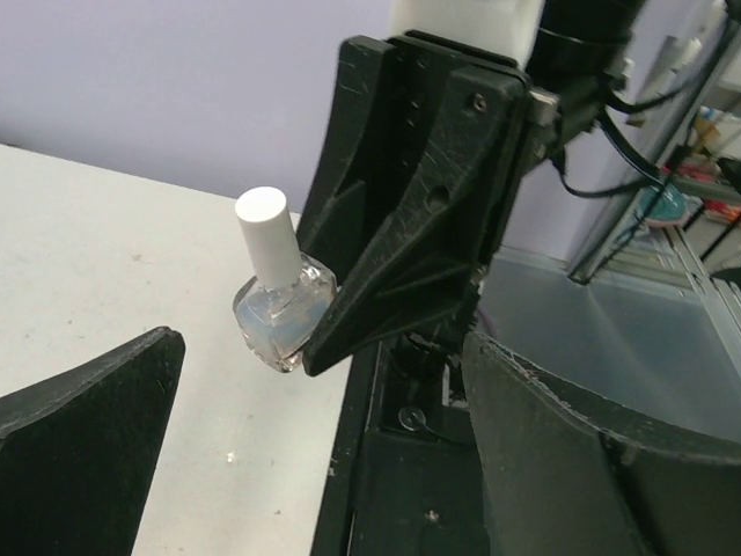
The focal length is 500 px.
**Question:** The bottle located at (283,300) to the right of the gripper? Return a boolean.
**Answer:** false

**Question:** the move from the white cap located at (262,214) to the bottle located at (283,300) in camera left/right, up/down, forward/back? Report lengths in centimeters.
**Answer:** 0.3 right, then 2.5 down, then 2.4 forward

